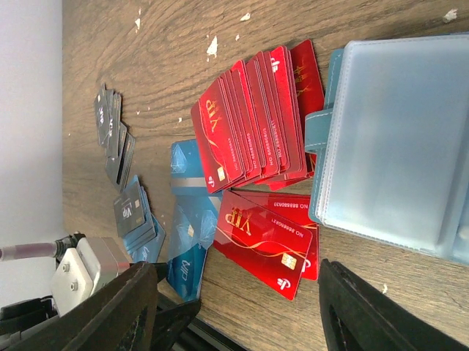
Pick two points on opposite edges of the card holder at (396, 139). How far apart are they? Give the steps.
Physical size ≈ 9.7 cm
Edges: (386, 39), (386, 242)
Size in the image = 242 − 39 = 203 px
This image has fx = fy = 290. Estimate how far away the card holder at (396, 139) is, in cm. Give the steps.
Distance = focal length × physical size / size in the image = 290 × 9.7 / 203 = 13.9 cm
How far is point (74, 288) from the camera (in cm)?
18.4
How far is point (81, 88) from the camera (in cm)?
51.8
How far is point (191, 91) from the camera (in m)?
0.280
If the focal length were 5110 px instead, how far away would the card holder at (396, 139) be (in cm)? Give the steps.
Distance = focal length × physical size / size in the image = 5110 × 9.7 / 203 = 244.2 cm
